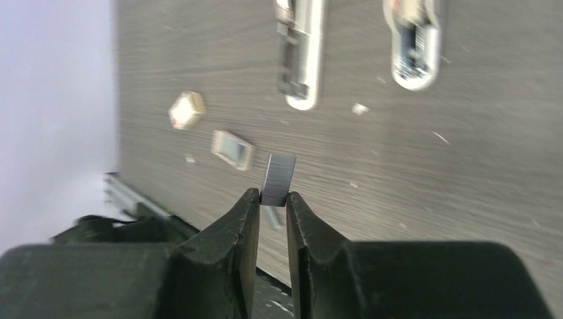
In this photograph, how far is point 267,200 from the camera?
0.141m

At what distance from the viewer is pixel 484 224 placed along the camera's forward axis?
17.9 cm

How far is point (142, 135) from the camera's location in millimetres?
543

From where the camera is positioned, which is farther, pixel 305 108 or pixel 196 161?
pixel 196 161

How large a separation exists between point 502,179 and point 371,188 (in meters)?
0.085

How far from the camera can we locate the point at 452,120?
18.7cm

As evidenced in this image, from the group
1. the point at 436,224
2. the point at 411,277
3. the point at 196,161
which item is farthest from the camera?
the point at 196,161

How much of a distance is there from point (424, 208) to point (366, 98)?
3.67 inches

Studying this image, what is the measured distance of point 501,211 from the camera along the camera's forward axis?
0.173 m

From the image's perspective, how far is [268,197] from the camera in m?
0.141

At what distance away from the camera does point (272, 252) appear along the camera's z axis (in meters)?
0.319

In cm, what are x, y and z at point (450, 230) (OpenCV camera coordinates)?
(11.7, 4.6, 19.3)

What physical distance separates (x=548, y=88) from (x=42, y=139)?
0.797 m

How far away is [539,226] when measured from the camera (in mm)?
162

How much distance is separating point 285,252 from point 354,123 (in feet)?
0.509

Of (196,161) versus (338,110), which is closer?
(338,110)

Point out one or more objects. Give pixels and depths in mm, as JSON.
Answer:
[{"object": "grey square staple block", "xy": [277, 178], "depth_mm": 146}]

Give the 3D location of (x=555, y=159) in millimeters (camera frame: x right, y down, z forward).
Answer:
(151, -2, 155)
